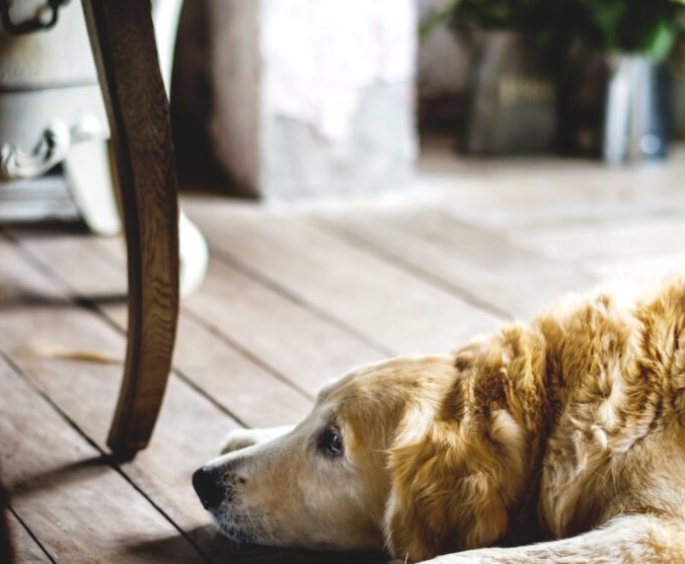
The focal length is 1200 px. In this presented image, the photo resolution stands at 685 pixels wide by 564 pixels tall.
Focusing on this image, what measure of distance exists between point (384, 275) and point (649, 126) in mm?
1611

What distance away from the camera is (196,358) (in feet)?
7.82

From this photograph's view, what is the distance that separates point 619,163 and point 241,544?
2738mm

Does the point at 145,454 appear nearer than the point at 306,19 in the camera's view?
Yes

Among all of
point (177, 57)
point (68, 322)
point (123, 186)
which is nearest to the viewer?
point (123, 186)

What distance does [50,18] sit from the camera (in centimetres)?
218

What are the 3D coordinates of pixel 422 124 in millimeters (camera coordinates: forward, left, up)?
(4499, -299, 594)

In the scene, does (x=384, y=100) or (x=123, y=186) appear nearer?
(x=123, y=186)

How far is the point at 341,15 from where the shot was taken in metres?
3.47

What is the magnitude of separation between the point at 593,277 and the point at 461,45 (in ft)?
5.14

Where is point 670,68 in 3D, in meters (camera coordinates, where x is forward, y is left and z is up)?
(4.11, -1.13, 0.74)

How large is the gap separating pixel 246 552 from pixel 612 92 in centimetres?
272

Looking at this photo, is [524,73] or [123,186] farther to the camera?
[524,73]

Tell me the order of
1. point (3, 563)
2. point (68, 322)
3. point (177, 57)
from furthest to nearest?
point (177, 57) > point (68, 322) > point (3, 563)

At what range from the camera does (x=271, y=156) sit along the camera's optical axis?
3.51 metres

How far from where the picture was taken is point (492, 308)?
2645 millimetres

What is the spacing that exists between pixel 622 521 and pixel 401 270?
5.08 ft

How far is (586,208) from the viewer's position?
139 inches

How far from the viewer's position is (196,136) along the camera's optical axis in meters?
3.86

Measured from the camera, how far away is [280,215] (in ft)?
11.3

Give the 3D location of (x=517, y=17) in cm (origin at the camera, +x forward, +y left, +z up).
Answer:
(402, -59, 89)

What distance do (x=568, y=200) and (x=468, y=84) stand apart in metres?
0.72

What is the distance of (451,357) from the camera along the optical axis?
1646 mm
